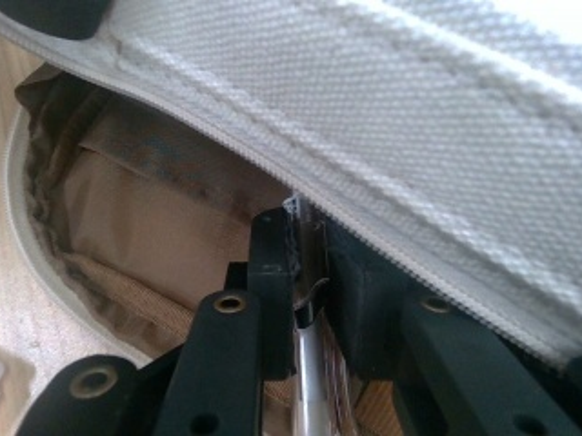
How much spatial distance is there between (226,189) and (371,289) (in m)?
0.070

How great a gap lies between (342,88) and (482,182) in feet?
0.093

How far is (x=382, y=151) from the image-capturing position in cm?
6.6

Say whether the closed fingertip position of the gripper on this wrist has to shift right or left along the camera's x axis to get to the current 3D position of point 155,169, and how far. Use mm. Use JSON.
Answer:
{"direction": "left", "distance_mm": 50}

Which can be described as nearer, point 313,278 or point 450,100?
point 450,100

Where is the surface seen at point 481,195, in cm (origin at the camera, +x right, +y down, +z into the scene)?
(2.9, -0.3, 6.1)

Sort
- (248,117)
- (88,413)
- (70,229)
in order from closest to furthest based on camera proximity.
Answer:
(88,413)
(248,117)
(70,229)

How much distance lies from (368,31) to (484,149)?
0.026 meters

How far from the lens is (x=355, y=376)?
3.03 inches

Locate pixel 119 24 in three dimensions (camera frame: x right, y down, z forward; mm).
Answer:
(-35, -39, 78)

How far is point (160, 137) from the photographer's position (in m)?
0.135

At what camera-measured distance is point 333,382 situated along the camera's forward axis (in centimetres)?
8.7

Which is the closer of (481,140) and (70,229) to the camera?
(481,140)

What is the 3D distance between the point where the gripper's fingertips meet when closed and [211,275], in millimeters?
29

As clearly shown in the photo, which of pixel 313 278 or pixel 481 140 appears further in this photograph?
pixel 313 278

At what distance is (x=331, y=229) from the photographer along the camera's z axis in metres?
0.092

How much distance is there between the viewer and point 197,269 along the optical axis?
0.117 meters

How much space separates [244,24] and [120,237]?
8.4 centimetres

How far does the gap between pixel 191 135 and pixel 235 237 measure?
0.144 ft

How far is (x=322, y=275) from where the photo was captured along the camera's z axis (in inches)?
3.61

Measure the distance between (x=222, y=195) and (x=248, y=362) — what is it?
0.264ft

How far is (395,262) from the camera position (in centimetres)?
7.3

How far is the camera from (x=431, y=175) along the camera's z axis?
6.1cm

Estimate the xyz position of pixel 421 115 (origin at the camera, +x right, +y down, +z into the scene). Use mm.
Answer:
(21, -17, 66)

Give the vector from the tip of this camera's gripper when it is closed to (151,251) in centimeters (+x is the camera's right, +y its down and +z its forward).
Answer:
(-4.9, 0.4, 1.3)

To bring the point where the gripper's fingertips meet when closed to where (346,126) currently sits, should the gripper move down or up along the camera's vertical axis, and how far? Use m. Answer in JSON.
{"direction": "up", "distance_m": 0.023}

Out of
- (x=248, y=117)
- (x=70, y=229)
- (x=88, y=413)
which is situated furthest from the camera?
(x=70, y=229)
